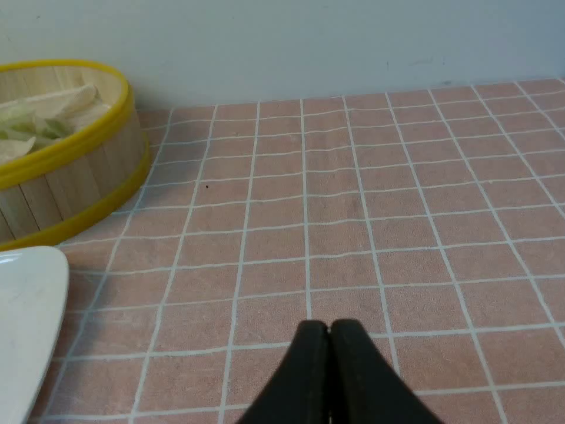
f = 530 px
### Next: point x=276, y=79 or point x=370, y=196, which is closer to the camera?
Point x=370, y=196

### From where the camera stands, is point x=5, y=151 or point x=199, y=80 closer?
Point x=5, y=151

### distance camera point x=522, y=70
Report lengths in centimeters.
~59.7 centimetres

